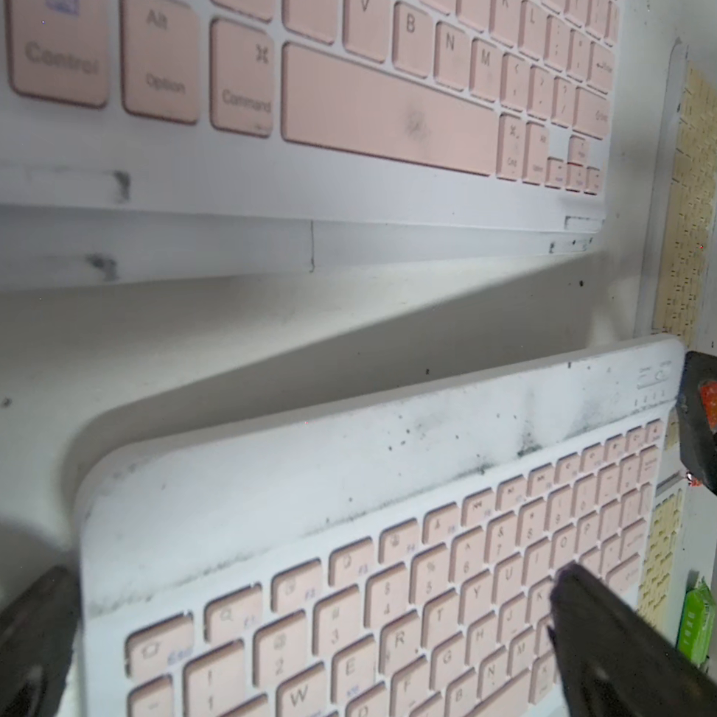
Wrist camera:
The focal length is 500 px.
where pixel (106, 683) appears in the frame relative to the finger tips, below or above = below
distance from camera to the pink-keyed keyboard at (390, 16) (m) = 0.112
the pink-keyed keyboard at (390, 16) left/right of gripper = right
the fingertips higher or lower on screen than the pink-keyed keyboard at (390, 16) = lower
